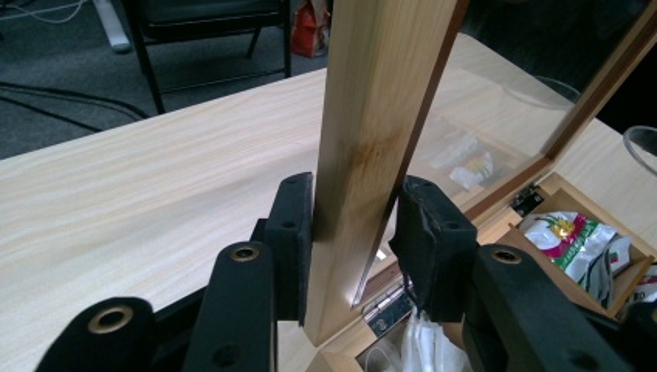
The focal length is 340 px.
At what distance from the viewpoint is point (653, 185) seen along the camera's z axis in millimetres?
256

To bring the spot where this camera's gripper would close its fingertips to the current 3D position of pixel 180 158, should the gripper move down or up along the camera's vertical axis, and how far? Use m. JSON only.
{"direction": "up", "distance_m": 0.032}

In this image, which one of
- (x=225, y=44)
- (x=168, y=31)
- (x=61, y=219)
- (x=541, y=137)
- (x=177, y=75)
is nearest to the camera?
(x=541, y=137)

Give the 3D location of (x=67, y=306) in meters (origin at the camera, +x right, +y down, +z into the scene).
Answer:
(-0.170, 0.078, 0.216)

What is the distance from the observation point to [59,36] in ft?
4.454

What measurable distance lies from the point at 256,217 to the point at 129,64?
1.365 metres

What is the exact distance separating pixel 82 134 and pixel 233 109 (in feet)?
3.305

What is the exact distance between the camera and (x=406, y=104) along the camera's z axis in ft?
0.230

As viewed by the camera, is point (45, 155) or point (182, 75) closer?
point (45, 155)

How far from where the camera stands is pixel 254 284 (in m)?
0.063

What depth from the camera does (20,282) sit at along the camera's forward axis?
0.221 meters

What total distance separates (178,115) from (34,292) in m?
0.189

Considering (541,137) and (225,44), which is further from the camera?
(225,44)

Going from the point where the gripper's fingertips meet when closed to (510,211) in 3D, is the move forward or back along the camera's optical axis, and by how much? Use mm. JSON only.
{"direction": "forward", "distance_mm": 114}

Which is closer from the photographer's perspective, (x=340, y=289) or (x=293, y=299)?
(x=293, y=299)

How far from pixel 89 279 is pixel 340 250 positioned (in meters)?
0.218

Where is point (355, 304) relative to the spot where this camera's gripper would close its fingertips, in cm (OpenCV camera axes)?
(0.3, 4.7, 4.0)

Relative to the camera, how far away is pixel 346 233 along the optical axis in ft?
0.301

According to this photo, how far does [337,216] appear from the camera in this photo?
0.087 m

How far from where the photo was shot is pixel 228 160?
31.2 centimetres

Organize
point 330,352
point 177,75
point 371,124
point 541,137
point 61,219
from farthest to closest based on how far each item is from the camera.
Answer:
point 177,75
point 61,219
point 541,137
point 330,352
point 371,124

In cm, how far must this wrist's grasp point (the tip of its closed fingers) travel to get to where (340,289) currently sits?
2.9

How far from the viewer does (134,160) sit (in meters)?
0.295

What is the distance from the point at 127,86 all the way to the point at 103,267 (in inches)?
49.02

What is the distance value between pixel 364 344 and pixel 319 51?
1.560m

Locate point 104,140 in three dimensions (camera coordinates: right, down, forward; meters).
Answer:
(-0.204, -0.042, 0.304)

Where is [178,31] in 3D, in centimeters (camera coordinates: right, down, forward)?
(-39.0, -40.3, 87.2)
